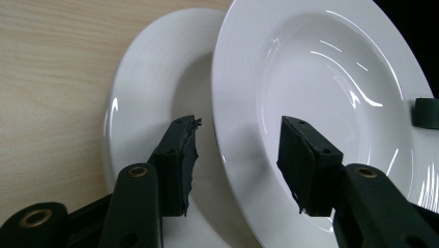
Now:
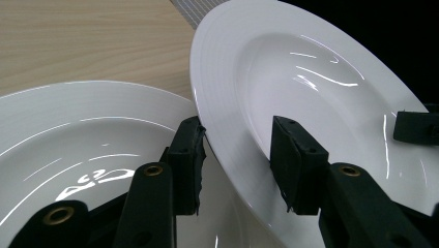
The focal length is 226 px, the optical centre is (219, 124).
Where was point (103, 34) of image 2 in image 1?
out of view
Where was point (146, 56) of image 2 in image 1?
hidden
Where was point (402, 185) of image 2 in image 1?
out of view
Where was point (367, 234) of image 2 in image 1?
on the gripper
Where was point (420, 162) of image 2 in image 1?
out of view
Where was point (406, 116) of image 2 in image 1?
moved
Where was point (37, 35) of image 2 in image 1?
out of view
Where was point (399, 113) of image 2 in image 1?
moved
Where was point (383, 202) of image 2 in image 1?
on the gripper
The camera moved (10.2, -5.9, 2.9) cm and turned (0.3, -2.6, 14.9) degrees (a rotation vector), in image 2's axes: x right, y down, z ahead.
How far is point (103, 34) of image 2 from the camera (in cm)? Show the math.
In image 1: out of view, so can't triangulate
Depth by eye ≈ 25.1 cm
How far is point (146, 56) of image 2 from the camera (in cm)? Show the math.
In image 1: hidden, so can't triangulate
Depth by eye ≈ 25.8 cm
